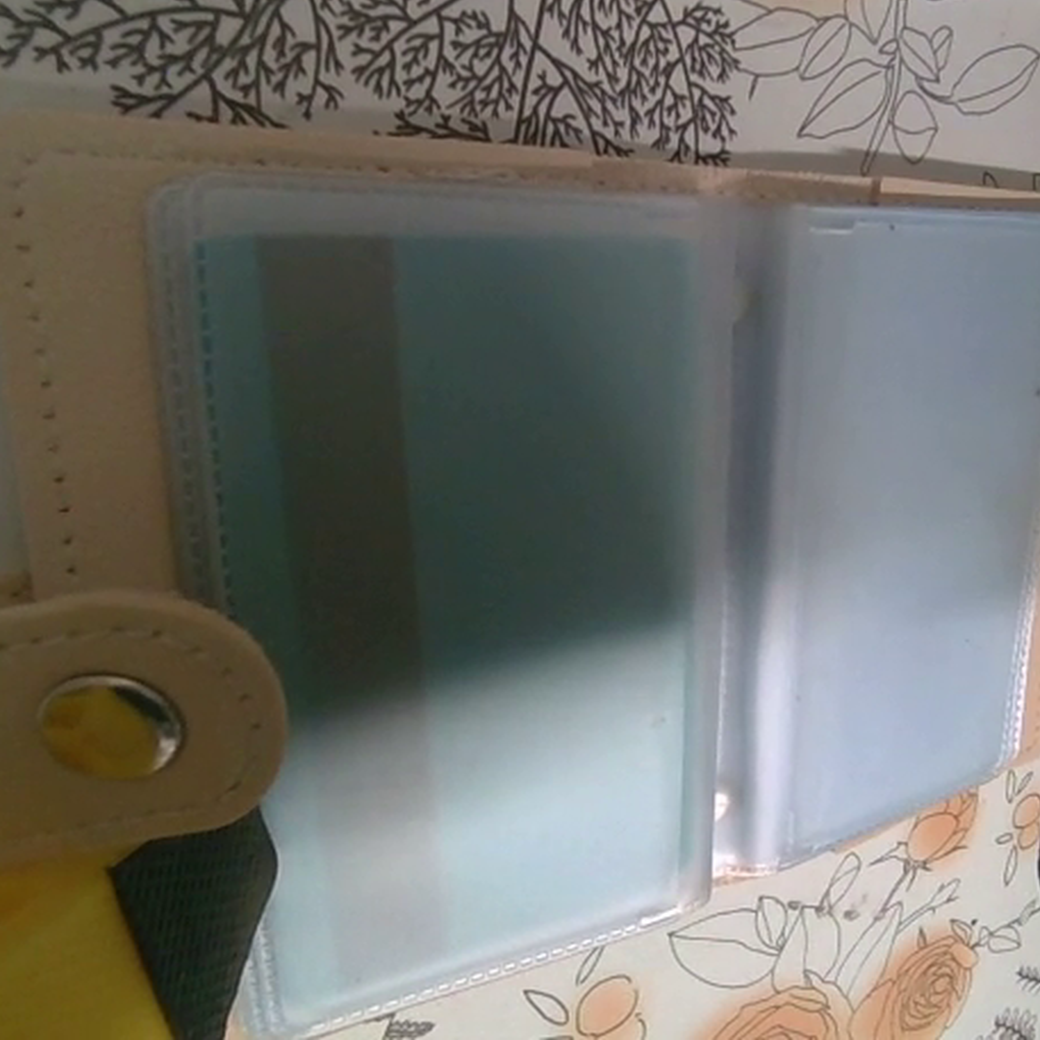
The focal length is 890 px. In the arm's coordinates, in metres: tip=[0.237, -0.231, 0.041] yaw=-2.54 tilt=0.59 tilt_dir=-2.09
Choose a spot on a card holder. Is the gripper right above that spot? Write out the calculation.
Card holder: at (633, 583)
Spot straight below the gripper: (563, 742)
Error right in the image: about 0.009 m
Error up in the image: about 0.020 m
Image right, in the arm's axes = (cos(yaw), sin(yaw)) = (cos(-2.54), sin(-2.54)) = (-0.824, -0.566)
Image up, in the arm's axes = (-sin(yaw), cos(yaw)) = (0.566, -0.824)
Move = error right * image right + error up * image up = 0.009 * (-0.824, -0.566) + 0.020 * (0.566, -0.824) = (0.004, -0.022) m
Goal = tip + move = (0.237, -0.231) + (0.004, -0.022) = (0.241, -0.253) m
Length of the move = sqrt(0.004^2 + (-0.022)^2) = 0.022 m
Lined up (within 0.02 m)? 0.022 >= 0.02, so no
